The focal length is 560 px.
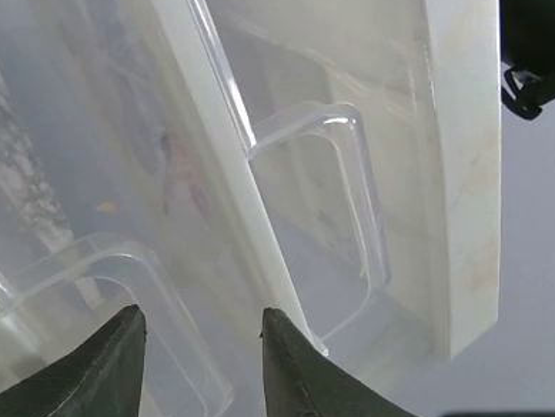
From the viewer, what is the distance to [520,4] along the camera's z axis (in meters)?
0.290

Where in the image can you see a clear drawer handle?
[140,273]

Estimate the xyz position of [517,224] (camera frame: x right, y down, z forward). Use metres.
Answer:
(0.256, 0.019, 0.623)

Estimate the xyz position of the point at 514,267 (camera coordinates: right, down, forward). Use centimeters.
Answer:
(25.7, 6.6, 63.0)

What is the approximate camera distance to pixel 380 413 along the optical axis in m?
0.078

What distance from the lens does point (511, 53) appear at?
12.14 inches

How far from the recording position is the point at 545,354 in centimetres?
65.1

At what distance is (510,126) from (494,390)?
0.297 meters

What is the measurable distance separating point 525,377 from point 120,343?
0.649 metres

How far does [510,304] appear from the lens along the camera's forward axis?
2.090 feet

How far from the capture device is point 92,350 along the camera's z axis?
10.4 centimetres

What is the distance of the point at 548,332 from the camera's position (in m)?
0.648

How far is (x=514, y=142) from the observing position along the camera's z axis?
0.610 m
